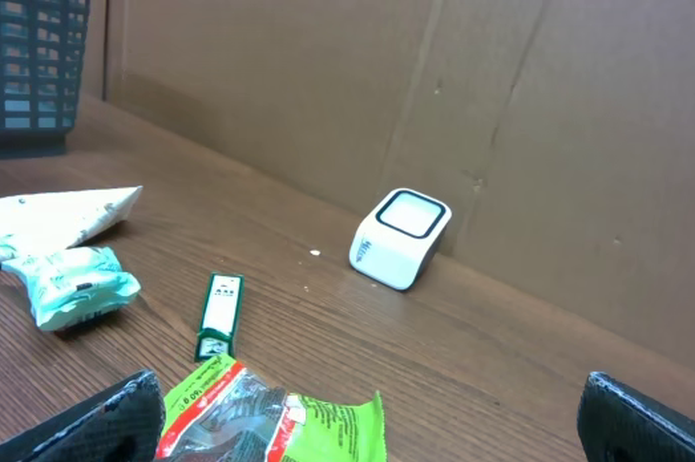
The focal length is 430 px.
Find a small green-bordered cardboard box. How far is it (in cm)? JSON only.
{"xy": [222, 300], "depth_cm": 37.3}
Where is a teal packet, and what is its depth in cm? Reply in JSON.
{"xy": [77, 283], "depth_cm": 31.1}
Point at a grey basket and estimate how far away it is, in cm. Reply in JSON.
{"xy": [16, 39], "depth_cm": 50.9}
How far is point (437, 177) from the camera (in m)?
0.642
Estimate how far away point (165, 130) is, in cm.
86.1
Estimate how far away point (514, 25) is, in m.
0.550
